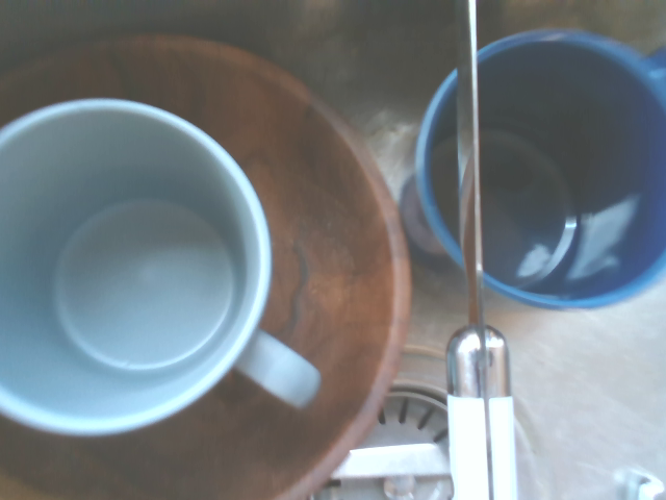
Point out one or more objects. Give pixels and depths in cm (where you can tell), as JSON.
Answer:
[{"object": "grey mug", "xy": [126, 259], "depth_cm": 26.5}, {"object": "whitish handle", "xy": [481, 438]}, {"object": "brown wooden bowl", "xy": [334, 240], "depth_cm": 25.8}, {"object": "blue cup", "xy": [540, 176], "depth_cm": 28.9}]

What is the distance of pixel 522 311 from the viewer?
0.982 feet

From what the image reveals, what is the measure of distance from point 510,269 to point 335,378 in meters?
0.098

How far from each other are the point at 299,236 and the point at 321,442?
3.31 inches

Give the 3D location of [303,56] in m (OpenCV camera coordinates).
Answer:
(-0.015, -0.089, 0.302)

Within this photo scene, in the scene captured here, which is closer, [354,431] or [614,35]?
[354,431]

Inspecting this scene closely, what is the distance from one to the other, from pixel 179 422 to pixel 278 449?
4.6 centimetres

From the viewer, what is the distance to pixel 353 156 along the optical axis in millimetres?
239

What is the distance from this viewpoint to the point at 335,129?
0.791 feet

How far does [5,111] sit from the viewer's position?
0.809 ft

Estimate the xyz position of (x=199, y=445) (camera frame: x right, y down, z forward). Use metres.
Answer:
(-0.054, 0.081, 0.255)

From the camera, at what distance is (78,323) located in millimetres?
258

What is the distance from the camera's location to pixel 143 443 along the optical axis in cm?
25.5

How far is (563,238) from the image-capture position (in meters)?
0.282

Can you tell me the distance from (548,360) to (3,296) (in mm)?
231

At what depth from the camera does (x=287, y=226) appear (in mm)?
268
